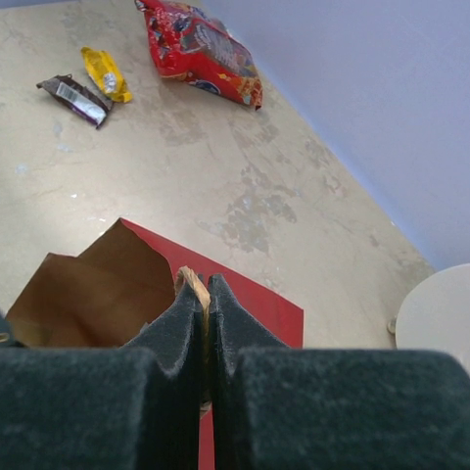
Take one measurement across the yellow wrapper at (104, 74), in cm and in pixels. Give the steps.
Physical size ≈ 4.3 cm
Endpoints: (94, 81), (116, 68)
Size in the image = sqrt((116 - 94)^2 + (81 - 68)^2) = 26 px
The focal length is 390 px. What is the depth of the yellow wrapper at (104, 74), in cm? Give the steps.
Depth = focal length * physical size / size in the image = 390 * 4.3 / 26 = 64.5 cm
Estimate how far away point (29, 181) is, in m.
0.533
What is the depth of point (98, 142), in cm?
59.6
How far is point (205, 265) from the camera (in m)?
0.528
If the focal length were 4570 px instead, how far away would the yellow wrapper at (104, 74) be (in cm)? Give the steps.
Depth = focal length * physical size / size in the image = 4570 * 4.3 / 26 = 755.8 cm
